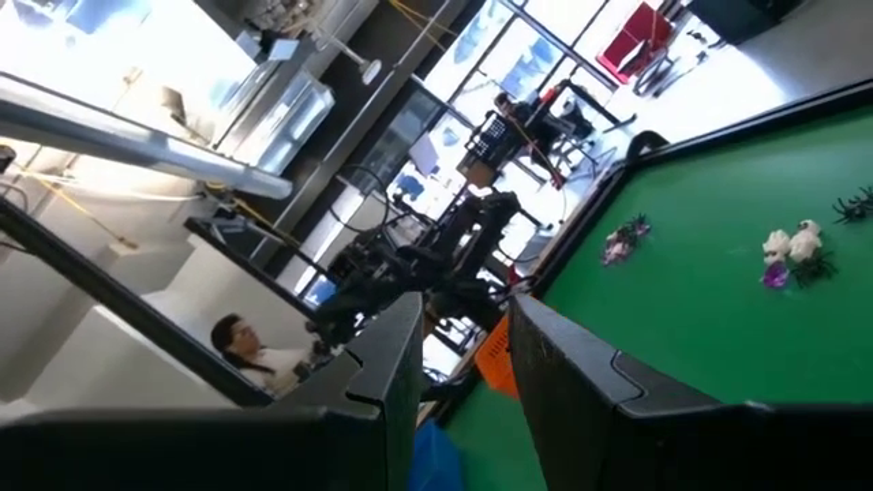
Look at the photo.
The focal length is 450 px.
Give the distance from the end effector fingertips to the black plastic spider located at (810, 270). 34 cm.
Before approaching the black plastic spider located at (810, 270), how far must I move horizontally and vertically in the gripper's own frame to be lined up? 26 cm right, then 7 cm down.
